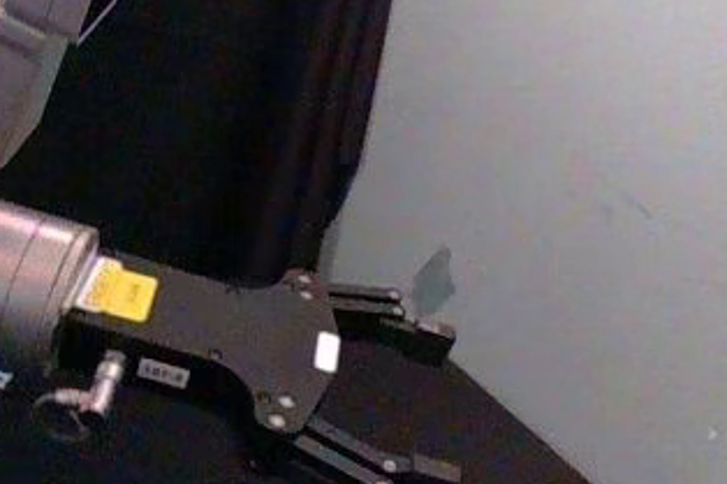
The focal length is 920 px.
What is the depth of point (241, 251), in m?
1.000
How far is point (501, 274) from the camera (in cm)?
74.1
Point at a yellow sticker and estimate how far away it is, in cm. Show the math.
Location: (121, 295)
Edges: (91, 282), (150, 301)
Span in pixels = √((150 - 91)² + (301 - 282)²) = 62 px
Actual span ≈ 2.2 cm
Depth = focal length · actual span / span in pixels = 920 · 2.2 / 62 = 32.6 cm
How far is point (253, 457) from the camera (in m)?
0.316
